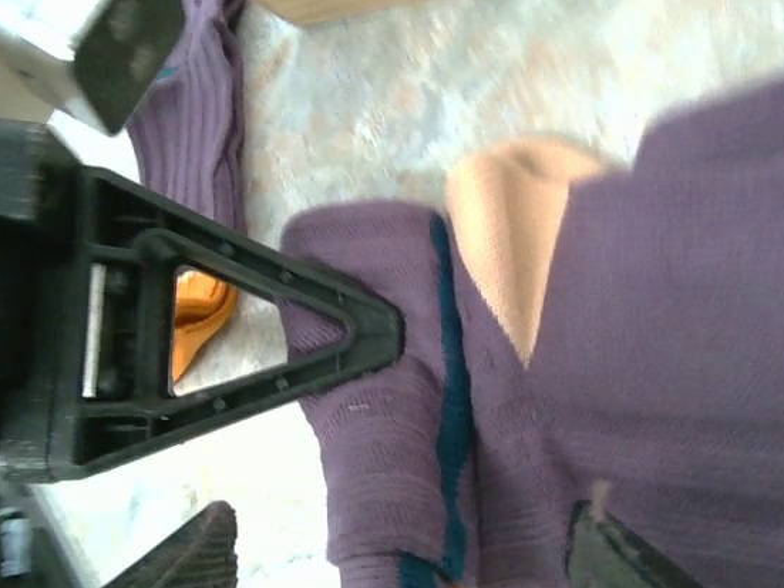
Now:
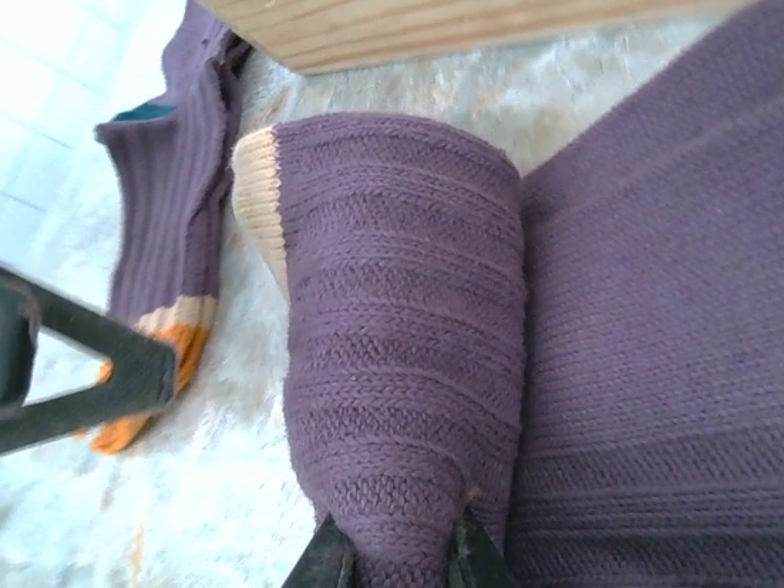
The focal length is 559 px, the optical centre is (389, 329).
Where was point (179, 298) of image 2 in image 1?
hidden
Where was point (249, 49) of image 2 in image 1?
[243, 4]
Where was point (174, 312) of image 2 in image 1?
hidden
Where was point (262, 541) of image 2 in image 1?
hidden
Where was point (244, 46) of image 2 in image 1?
[238, 2]
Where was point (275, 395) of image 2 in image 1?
hidden
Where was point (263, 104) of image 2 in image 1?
[265, 57]
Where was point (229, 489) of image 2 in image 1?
hidden
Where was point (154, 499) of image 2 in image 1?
hidden
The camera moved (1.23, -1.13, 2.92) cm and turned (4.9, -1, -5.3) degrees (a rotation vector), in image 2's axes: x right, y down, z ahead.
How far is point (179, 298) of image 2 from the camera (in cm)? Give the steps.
Same point in image 1: hidden, so can't triangulate
Depth ≈ 21.2 cm
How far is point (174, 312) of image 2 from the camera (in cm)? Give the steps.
Same point in image 1: hidden, so can't triangulate
Depth ≈ 21.5 cm
